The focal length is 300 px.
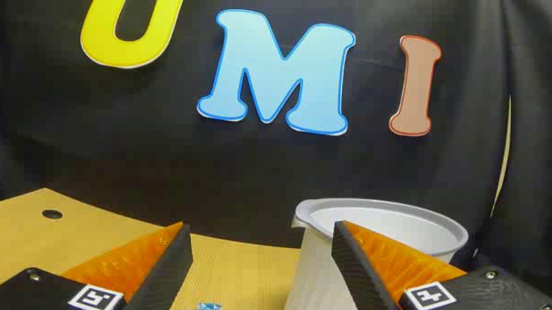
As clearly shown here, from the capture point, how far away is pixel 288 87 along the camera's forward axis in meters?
0.651

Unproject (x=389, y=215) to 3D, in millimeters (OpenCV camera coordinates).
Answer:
(144, 92, 348)

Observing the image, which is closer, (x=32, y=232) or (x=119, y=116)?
(x=32, y=232)

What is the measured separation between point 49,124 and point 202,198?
0.465 m

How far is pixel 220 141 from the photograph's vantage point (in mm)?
666

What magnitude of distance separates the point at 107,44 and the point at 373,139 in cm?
72.9

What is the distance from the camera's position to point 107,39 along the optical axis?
1.948 feet

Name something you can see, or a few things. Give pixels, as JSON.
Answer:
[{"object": "bin", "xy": [322, 291]}, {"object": "desktop", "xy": [12, 240]}]

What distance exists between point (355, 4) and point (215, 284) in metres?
0.811

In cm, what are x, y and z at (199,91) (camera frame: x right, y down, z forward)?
(-18.0, -16.6, 65.1)

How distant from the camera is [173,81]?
64.1 centimetres

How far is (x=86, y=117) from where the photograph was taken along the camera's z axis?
2.051 feet

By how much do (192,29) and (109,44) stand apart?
223 mm

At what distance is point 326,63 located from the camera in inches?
25.72

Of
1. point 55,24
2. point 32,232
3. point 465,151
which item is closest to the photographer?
point 32,232

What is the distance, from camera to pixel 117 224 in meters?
0.572

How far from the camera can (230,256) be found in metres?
0.594

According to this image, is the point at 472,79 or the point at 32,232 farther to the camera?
the point at 472,79
